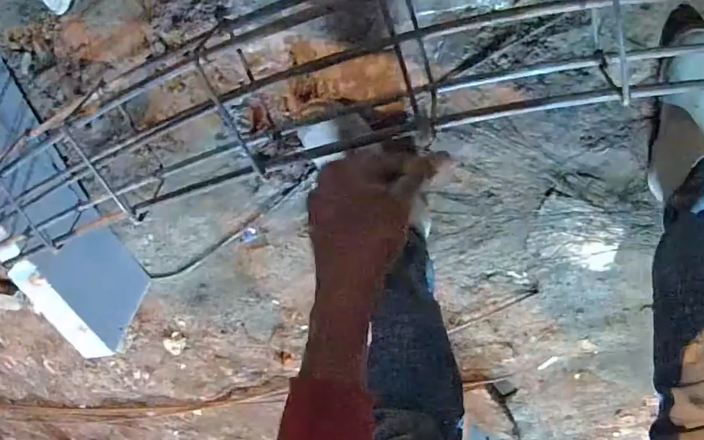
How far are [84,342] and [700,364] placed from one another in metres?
1.00

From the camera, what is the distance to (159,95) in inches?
29.45

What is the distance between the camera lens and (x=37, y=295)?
0.81 metres

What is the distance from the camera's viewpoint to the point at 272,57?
70.9 centimetres

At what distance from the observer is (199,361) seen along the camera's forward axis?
4.105 ft

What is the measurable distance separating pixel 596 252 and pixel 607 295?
140 mm

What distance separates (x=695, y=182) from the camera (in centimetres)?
51.6

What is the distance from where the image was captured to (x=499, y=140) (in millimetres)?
728

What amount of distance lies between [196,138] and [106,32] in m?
0.24

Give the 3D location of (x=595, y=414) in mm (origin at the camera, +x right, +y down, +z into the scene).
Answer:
(677, 538, 1190)

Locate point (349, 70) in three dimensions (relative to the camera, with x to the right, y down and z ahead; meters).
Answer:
(-0.008, -0.221, 0.714)

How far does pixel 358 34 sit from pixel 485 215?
369mm

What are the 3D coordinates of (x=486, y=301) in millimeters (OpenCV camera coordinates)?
(270, 162, 968)

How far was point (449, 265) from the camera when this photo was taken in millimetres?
903

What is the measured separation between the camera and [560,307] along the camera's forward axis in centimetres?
94.8

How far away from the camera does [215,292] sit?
40.96 inches
